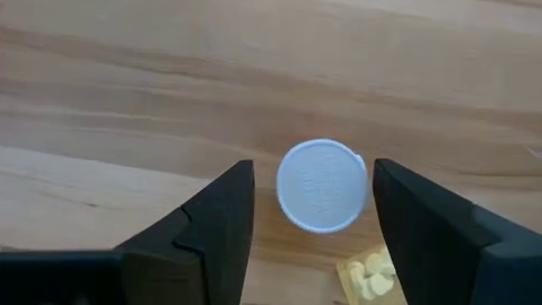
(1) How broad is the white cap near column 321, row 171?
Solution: 2.7 cm
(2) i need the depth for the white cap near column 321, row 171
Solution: 11.1 cm
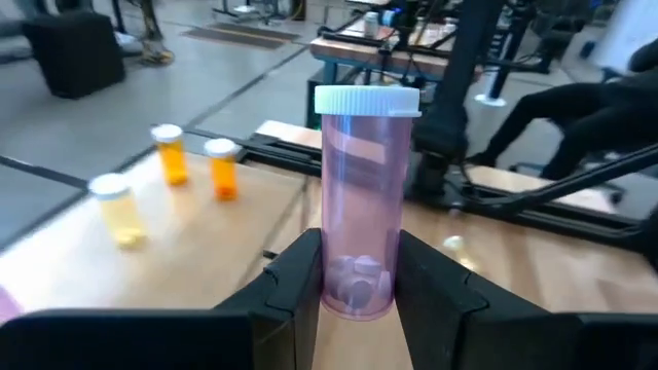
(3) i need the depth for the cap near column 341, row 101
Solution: 8.1 cm
